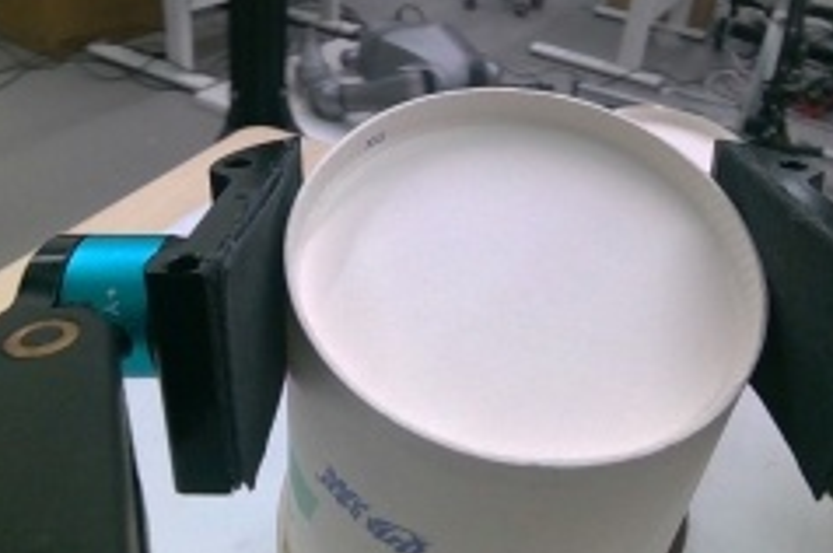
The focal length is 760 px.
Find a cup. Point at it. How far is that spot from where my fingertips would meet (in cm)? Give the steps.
Where the fingertips would meet: pixel (502, 238), depth ~ 11.4 cm
Cup: pixel (519, 278), depth ~ 9.0 cm
Forward = object depth - fingertip depth = 9.0 - 11.4 = -2.4 cm
Right of the fingertips ~ 0.0 cm
Down from the fingertips ~ 0.3 cm
Straight-line distance = sqrt(forward**2 + right**2 + down**2) = sqrt((-2.4)**2 + 0.0**2 + 0.3**2) = 2.4 cm
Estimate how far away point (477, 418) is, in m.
0.077
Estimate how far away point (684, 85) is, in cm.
261.0
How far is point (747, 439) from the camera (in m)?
0.413
